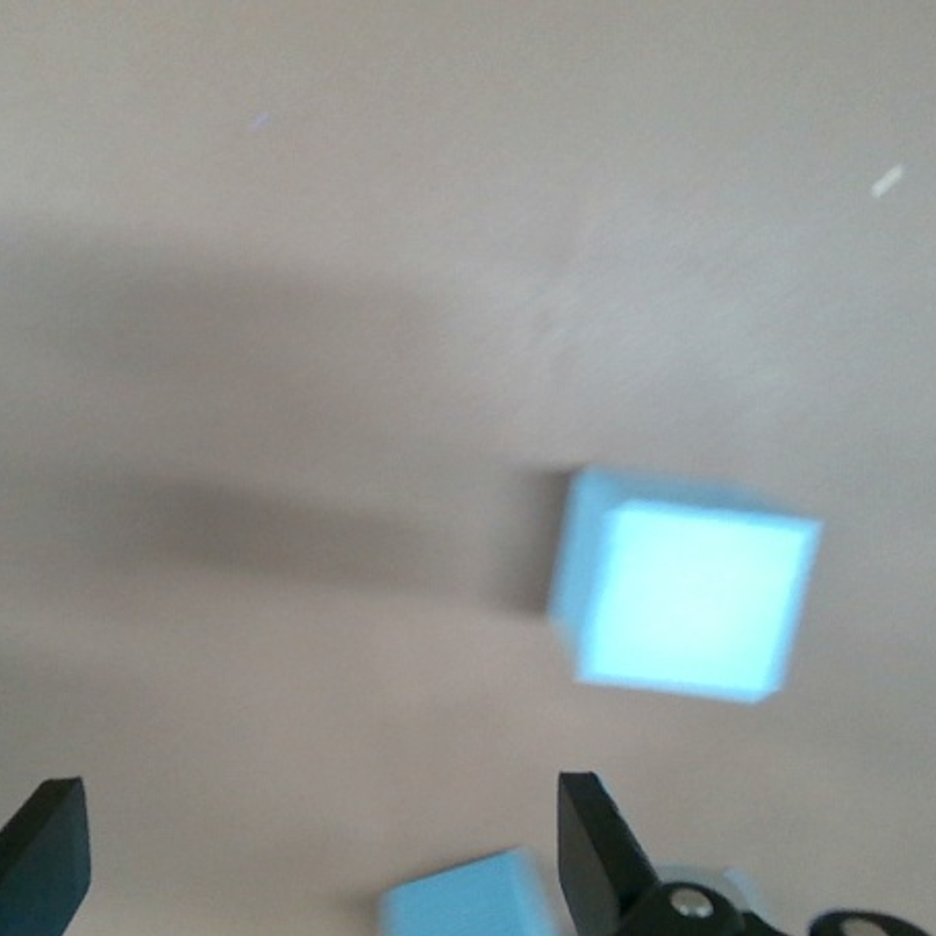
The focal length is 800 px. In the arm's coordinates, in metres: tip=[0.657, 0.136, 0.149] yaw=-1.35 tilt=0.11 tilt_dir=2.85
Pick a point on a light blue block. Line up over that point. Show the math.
Light blue block: at (681, 576)
Spot straight below the gripper: (364, 570)
Gap right in the picture ~ 0.104 m
Gap up in the picture ~ 0.013 m
Picture right, in the arm's axes = (cos(yaw), sin(yaw)) = (cos(-1.35), sin(-1.35)) = (0.219, -0.976)
Picture up, in the arm's axes = (-sin(yaw), cos(yaw)) = (0.976, 0.219)
Move = gap right * picture right + gap up * picture up = 0.104 * (0.219, -0.976) + 0.013 * (0.976, 0.219) = (0.035, -0.099) m
Target = tip + move = (0.657, 0.136) + (0.035, -0.099) = (0.692, 0.037) m
Distance to move = sqrt(0.035**2 + (-0.099)**2) = 0.105 m
Lined up already (within 0.02 m)? 0.105 >= 0.02, so no
